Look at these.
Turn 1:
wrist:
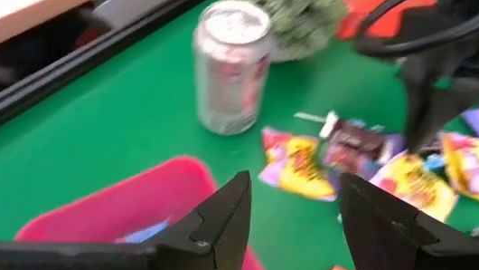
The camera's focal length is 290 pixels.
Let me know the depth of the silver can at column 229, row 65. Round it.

Around 9 inches.

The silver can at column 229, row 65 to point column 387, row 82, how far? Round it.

Around 10 inches, point to point.

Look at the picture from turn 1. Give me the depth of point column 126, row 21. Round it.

It's 15 inches away.

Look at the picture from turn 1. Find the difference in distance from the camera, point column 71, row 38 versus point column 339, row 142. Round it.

The gap is 19 inches.

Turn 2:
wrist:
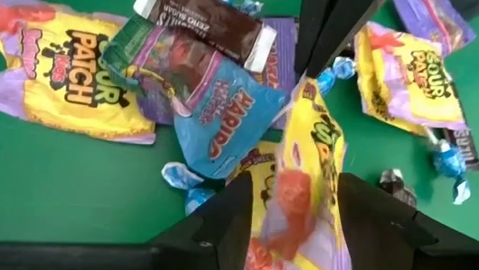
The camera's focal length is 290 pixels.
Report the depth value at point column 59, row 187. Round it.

Depth: 6 inches.

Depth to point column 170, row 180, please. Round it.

Point column 170, row 180 sits about 6 inches away.

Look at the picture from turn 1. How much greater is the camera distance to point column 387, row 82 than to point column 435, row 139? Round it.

Depth difference is 3 inches.

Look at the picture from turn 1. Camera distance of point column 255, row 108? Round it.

That's 12 inches.

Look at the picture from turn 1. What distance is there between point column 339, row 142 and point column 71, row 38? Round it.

Somewhere around 30 inches.

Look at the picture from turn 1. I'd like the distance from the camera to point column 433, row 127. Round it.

10 inches from the camera.

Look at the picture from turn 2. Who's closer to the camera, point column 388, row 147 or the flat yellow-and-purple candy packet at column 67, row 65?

Going with the flat yellow-and-purple candy packet at column 67, row 65.

